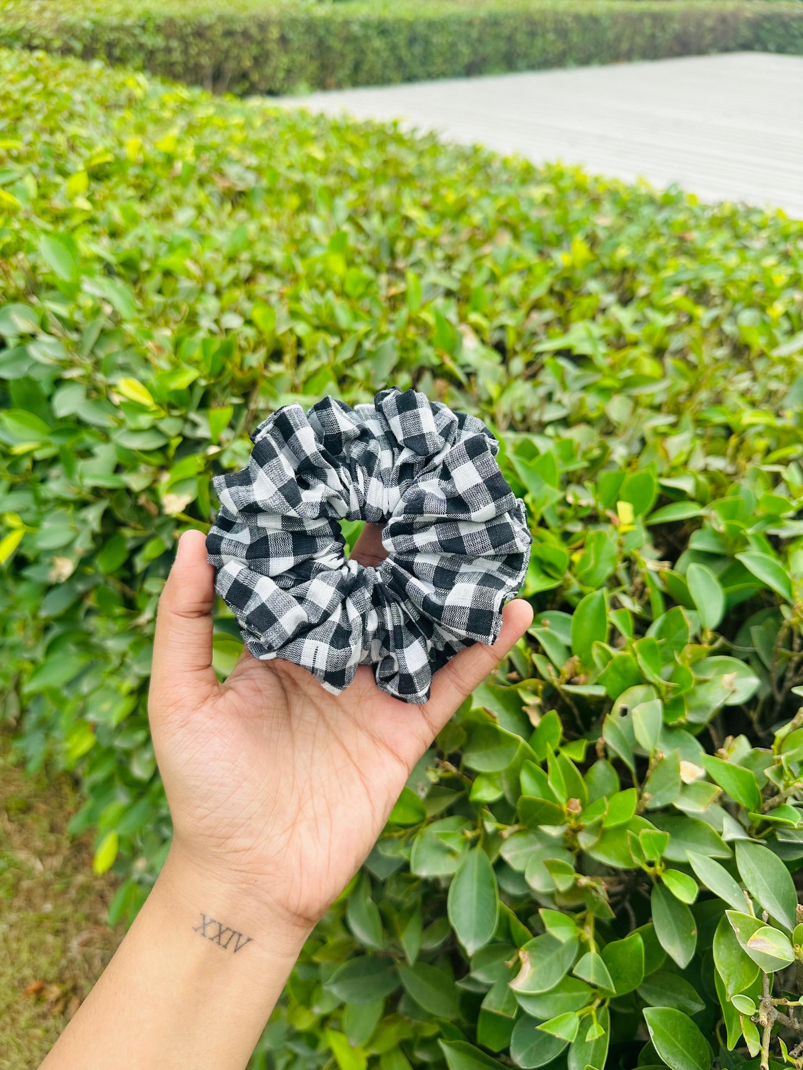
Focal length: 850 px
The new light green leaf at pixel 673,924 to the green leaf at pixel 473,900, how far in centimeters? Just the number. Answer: 10.6
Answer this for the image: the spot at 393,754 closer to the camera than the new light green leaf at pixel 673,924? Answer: No.
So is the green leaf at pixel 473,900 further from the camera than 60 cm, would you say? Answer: No.
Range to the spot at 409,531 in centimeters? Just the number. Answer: 50.7
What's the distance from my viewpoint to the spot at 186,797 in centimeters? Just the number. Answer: 50.4
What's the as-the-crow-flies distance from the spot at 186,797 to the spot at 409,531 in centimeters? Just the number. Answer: 20.4
